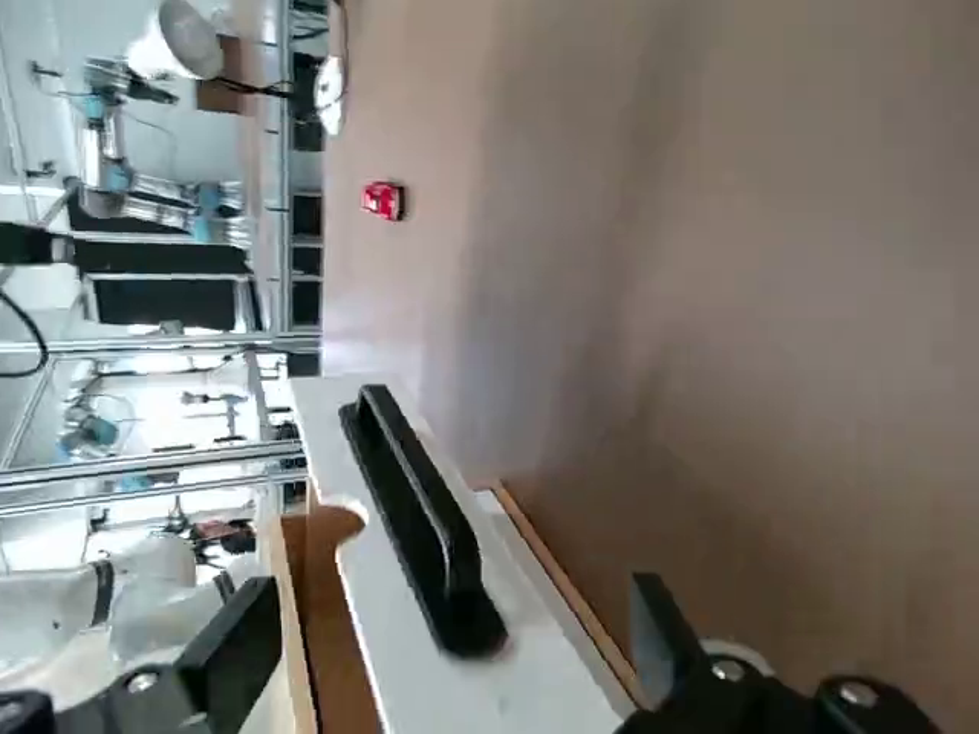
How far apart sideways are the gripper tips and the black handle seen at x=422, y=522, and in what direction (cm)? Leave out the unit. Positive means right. -2.4
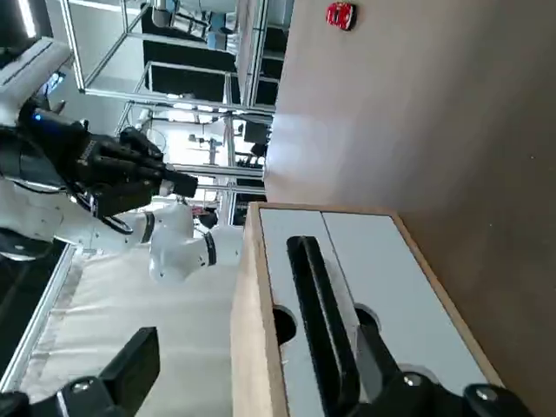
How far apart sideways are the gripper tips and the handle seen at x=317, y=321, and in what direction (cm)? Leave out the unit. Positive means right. 4.1
